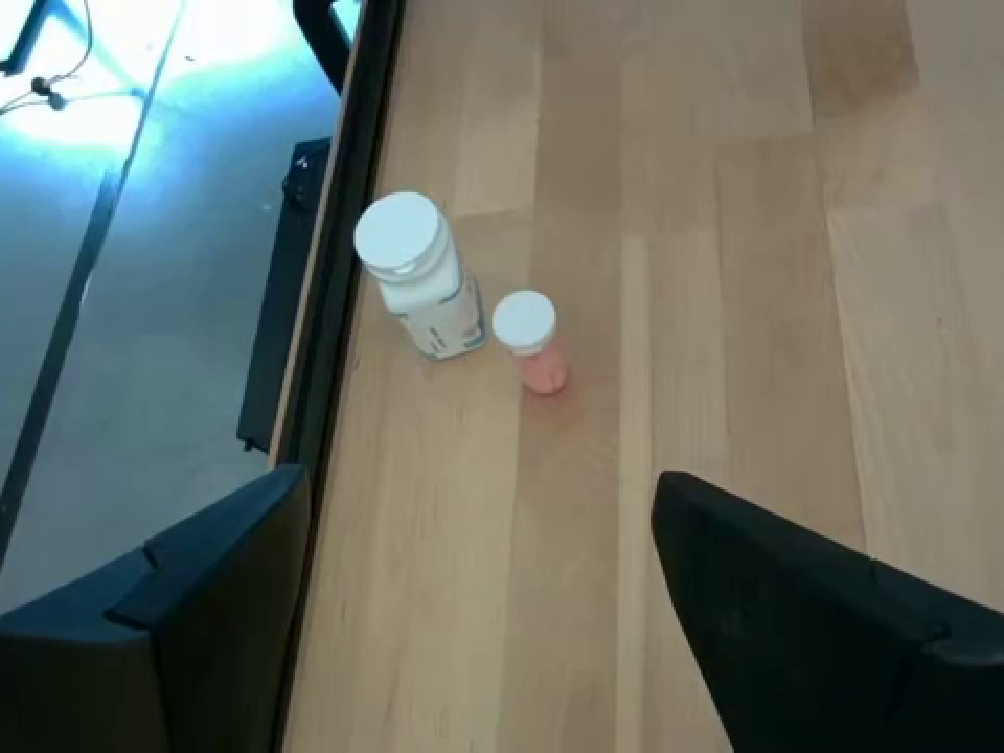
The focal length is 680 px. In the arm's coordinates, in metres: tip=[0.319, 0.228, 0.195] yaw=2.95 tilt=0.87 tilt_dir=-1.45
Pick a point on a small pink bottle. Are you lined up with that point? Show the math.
Small pink bottle: at (526, 312)
Spot straight below the gripper: (614, 634)
Gap right in the picture ≈ -0.014 m
Gap up in the picture ≈ 0.120 m
Picture right, in the arm's axes = (cos(yaw), sin(yaw)) = (cos(2.95), sin(2.95)) = (-0.982, 0.190)
Picture up, in the arm's axes = (-sin(yaw), cos(yaw)) = (-0.190, -0.982)
Move = gap right × picture right + gap up × picture up = -0.014 × (-0.982, 0.190) + 0.120 × (-0.190, -0.982) = (-0.009, -0.120) m
Target = tip + move = (0.319, 0.228) + (-0.009, -0.120) = (0.310, 0.108) m
Distance to move = √((-0.009)² + (-0.120)²) = 0.120 m
Lined up (within 0.02 m)? 0.120 ≥ 0.02, so no
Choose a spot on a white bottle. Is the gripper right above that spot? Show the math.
White bottle: at (404, 239)
Spot straight below the gripper: (614, 634)
Gap right in the picture ≈ -0.059 m
Gap up in the picture ≈ 0.153 m
Picture right, in the arm's axes = (cos(yaw), sin(yaw)) = (cos(2.95), sin(2.95)) = (-0.982, 0.190)
Picture up, in the arm's axes = (-sin(yaw), cos(yaw)) = (-0.190, -0.982)
Move = gap right × picture right + gap up × picture up = -0.059 × (-0.982, 0.190) + 0.153 × (-0.190, -0.982) = (0.029, -0.161) m
Target = tip + move = (0.319, 0.228) + (0.029, -0.161) = (0.348, 0.067) m
Distance to move = √(0.029² + (-0.161)²) = 0.164 m
Lined up (within 0.02 m)? 0.164 ≥ 0.02, so no
